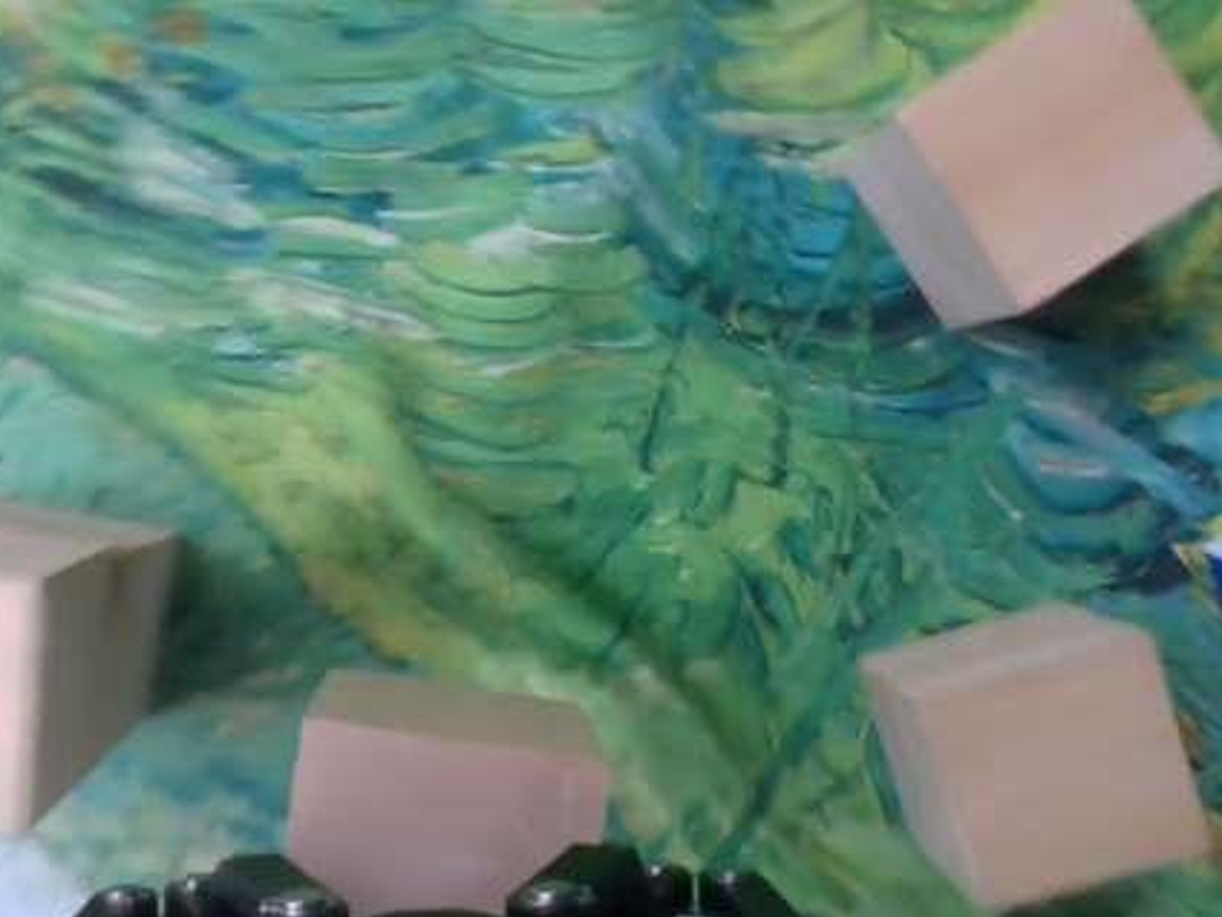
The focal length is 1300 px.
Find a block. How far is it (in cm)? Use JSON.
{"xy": [1021, 705], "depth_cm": 33.0}
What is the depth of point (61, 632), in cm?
29.6
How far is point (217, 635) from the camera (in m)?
0.394
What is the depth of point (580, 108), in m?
0.373
